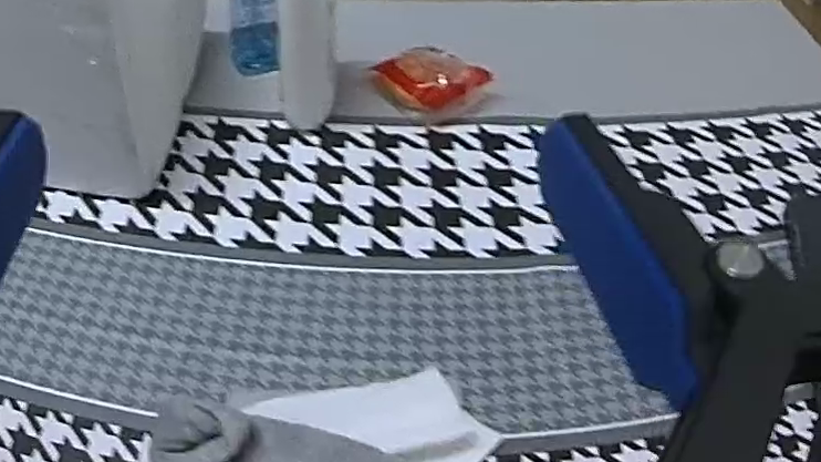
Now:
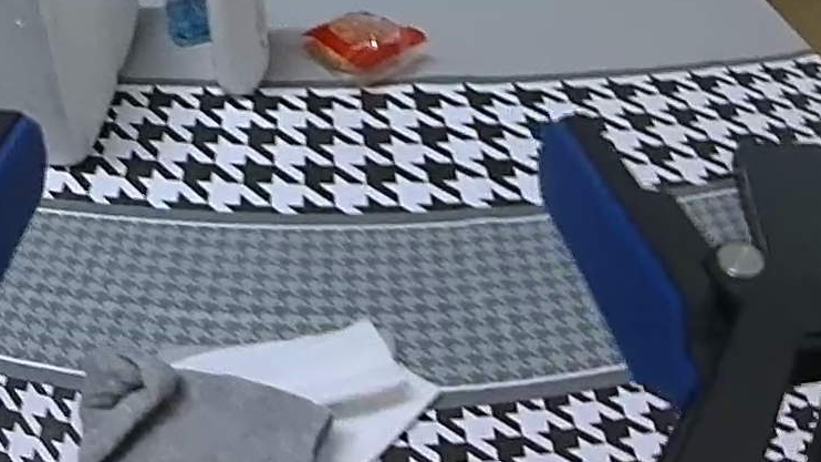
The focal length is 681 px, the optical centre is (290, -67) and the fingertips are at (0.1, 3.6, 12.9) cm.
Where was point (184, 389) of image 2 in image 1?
[257, 436]
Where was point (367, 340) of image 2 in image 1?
[435, 389]
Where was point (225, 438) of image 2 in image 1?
out of view
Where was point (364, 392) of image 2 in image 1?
[432, 441]
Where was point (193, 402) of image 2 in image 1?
[266, 450]
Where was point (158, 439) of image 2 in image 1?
out of view
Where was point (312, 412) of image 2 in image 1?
[383, 461]
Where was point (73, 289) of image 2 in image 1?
[140, 328]
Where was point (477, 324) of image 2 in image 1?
[538, 372]
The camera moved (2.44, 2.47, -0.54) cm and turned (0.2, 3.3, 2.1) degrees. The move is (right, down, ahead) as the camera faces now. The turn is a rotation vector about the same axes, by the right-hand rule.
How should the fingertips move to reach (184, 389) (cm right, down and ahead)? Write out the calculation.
Match in image 1: (257, 436)
Lens distortion: too large to triangulate
Depth by eye ≈ 22.8 cm
Right of the camera ≈ -4.3 cm
Down from the camera ≈ 18.5 cm
From the fingertips = (right, down, depth) − fingertips = (-4.3, 18.5, 22.8) − (0.1, 3.6, 12.9) = (-4.4, 14.9, 9.9) cm
If I closed now, would that point be between the fingertips? no
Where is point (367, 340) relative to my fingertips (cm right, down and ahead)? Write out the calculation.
Match in image 1: (435, 389)
Lens distortion: too large to triangulate
Depth by eye ≈ 26.3 cm
Right of the camera ≈ 3.5 cm
Down from the camera ≈ 18.2 cm
From the fingertips = (right, down, depth) − fingertips = (3.5, 18.2, 26.3) − (0.1, 3.6, 12.9) = (3.4, 14.6, 13.4) cm
If I closed now, would that point be between the fingertips? no
